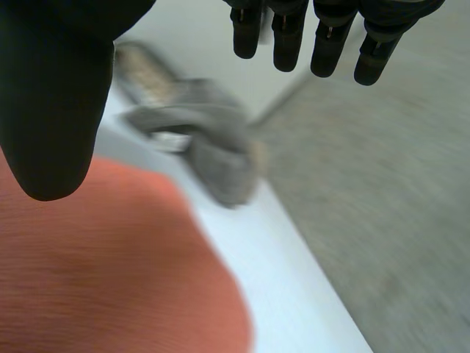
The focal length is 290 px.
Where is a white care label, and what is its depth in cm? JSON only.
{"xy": [165, 141], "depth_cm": 43.6}
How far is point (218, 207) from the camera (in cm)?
45.6
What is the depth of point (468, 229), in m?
0.529
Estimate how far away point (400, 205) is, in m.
0.614
